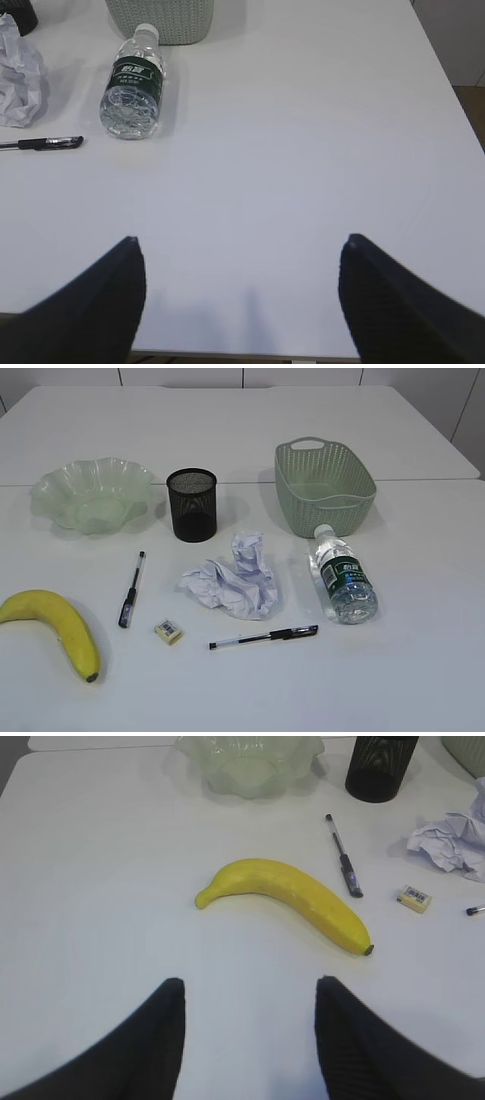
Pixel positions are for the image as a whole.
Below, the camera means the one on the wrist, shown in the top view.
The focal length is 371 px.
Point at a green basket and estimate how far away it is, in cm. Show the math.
Location: (160, 16)
Opposite edges: (114, 22), (210, 22)
Span in the image = 210 - 114 = 96 px
True span ≈ 13.4 cm
Depth = focal length * true span / span in the image = 371 * 13.4 / 96 = 51.8 cm
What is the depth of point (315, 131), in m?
0.45
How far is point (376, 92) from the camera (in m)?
0.49
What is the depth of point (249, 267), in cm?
34.1
